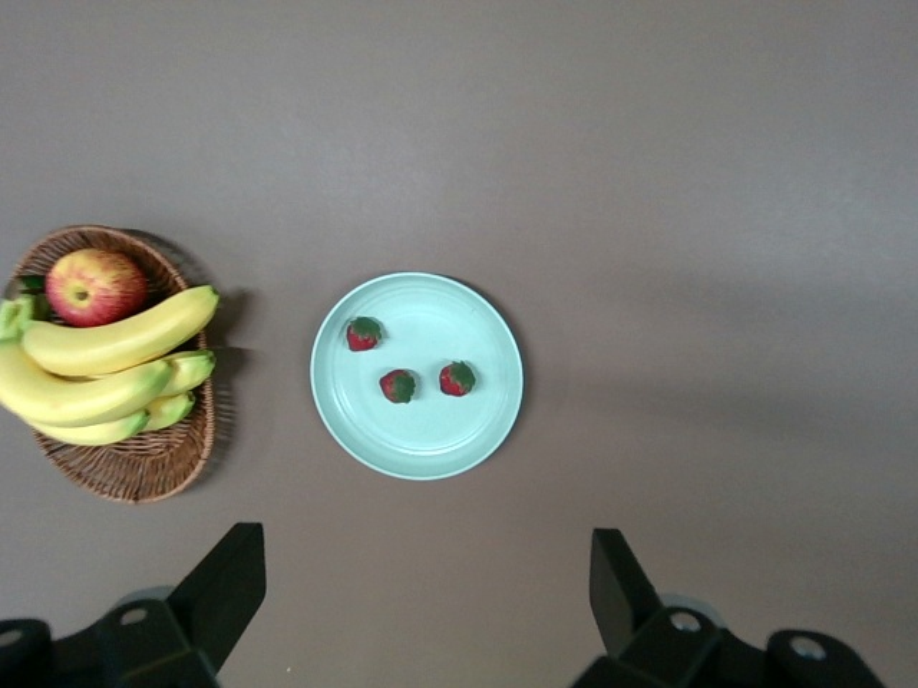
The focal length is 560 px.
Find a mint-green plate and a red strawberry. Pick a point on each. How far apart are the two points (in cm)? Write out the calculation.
Mint-green plate: pixel (438, 323), depth ≈ 51.9 cm
Red strawberry: pixel (456, 379), depth ≈ 49.7 cm
Offset in the image plane ≈ 5.4 cm
Depth offset = 51.9 - 49.7 = 2.2 cm
Distance = sqrt(offset in the image plane^2 + depth offset^2) = sqrt(5.4^2 + 2.2^2) = 5.8 cm
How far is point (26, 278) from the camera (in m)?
0.508
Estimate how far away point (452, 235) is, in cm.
50.5
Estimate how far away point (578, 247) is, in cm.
49.5
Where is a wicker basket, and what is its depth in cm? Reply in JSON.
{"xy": [141, 469], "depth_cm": 58.0}
